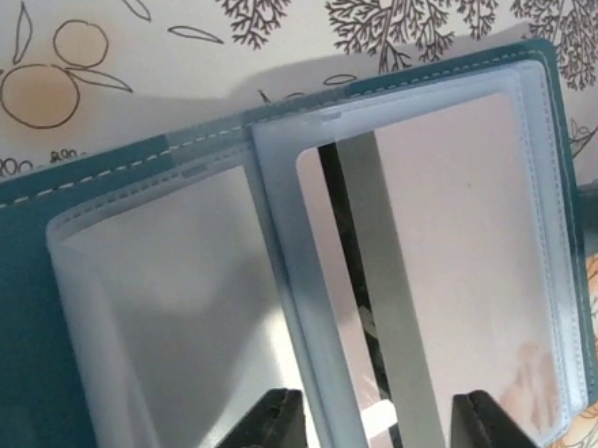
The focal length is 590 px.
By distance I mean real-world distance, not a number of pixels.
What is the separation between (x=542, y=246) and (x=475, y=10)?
5.9cm

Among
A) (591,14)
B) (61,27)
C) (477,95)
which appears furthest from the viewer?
(591,14)

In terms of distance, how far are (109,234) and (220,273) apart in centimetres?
2.1

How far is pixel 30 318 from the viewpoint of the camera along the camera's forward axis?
0.102 metres

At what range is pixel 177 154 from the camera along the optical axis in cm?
10.9

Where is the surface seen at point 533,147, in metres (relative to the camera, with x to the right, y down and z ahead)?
(0.055, -0.018, 0.131)

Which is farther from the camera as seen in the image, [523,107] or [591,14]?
[591,14]

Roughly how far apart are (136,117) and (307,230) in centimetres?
3.7

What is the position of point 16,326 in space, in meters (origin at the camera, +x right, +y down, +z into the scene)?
(-0.045, 0.017, 0.101)

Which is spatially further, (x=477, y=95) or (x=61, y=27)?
(x=477, y=95)

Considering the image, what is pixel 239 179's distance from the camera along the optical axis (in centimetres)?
11.0

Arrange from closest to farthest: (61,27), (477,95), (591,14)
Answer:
(61,27)
(477,95)
(591,14)

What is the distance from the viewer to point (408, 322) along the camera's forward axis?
0.400ft

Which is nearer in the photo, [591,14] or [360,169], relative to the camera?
[360,169]

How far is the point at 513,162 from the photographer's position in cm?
12.9

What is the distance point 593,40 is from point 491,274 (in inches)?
2.97

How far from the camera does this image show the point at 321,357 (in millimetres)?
118

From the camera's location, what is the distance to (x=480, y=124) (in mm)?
124

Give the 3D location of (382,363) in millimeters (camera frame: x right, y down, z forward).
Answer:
(17, 29, 121)

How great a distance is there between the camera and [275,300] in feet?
0.380

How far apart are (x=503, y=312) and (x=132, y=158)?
0.087 m

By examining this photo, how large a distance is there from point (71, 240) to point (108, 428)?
3.3 cm

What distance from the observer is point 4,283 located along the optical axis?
100mm
